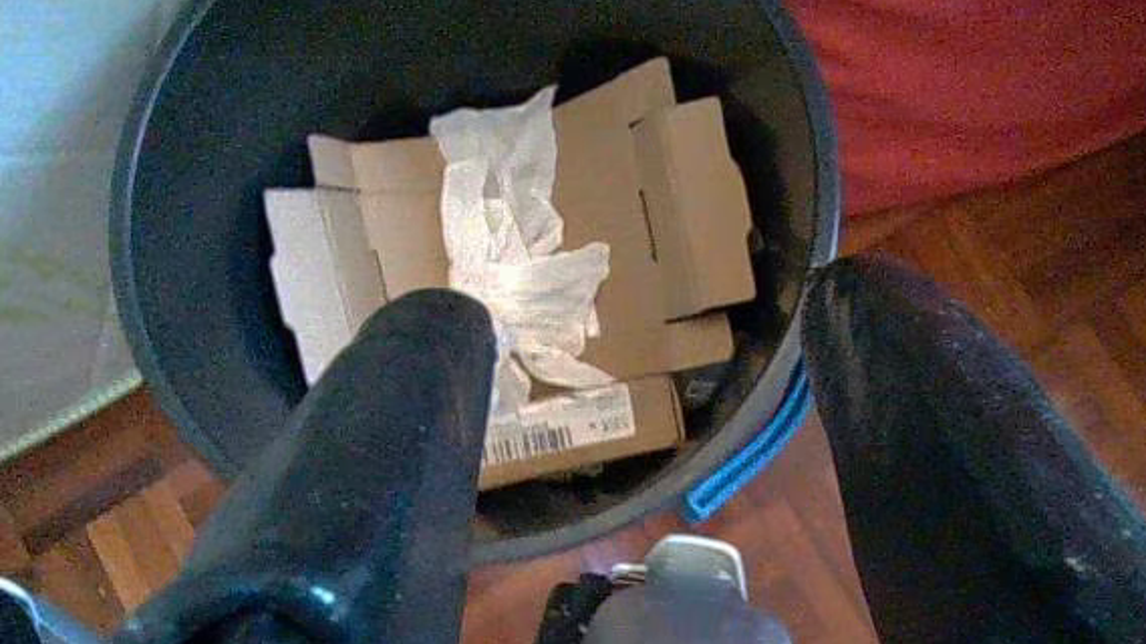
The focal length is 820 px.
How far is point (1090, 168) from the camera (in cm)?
57.5
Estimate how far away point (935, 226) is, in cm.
58.7
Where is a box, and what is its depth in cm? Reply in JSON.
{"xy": [647, 174], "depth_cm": 39.9}
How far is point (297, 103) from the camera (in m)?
0.390
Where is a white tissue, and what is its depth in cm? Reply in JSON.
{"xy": [504, 228], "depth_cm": 44.6}
